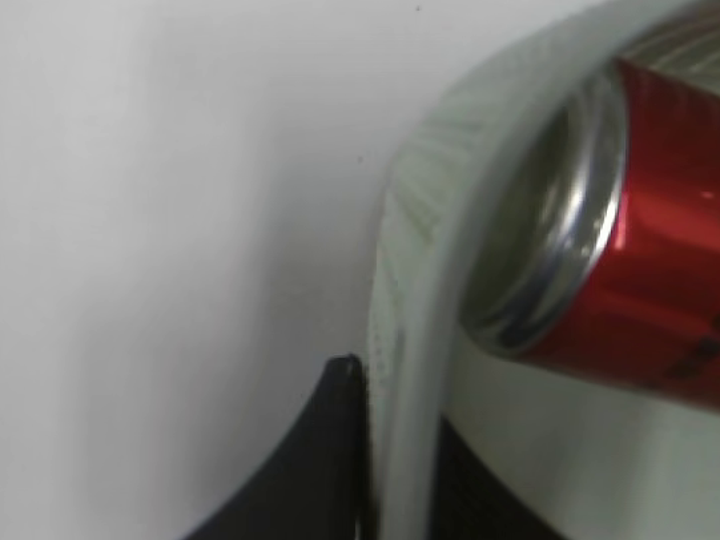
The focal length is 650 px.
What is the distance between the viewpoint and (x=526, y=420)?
17.9cm

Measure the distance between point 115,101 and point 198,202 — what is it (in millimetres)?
31

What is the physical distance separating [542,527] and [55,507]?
0.159 metres

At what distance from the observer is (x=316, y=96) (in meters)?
0.161

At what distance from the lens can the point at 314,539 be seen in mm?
68

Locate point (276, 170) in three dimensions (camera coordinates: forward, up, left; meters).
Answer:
(0.165, 0.025, 0.021)

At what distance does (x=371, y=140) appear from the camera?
167 millimetres

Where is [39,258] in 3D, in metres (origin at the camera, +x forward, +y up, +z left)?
(0.164, 0.003, 0.080)

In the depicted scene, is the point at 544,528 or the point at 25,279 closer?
the point at 544,528

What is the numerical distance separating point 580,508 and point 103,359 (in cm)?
13.8

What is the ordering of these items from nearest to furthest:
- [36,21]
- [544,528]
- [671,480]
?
[544,528]
[36,21]
[671,480]

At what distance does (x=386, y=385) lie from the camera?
4.28 inches

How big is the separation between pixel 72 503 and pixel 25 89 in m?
0.112

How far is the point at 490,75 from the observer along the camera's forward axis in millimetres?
164

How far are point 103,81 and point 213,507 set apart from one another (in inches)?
4.72

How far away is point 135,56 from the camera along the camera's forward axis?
15.3 cm

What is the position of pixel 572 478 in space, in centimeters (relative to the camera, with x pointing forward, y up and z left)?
(18.7, -5.8, -5.9)

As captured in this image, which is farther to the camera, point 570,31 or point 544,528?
point 570,31

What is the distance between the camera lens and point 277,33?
15.6 cm

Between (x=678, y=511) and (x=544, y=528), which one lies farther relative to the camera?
(x=678, y=511)

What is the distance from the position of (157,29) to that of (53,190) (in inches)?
1.83

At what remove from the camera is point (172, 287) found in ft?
0.559

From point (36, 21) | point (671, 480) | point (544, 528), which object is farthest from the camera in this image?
point (671, 480)
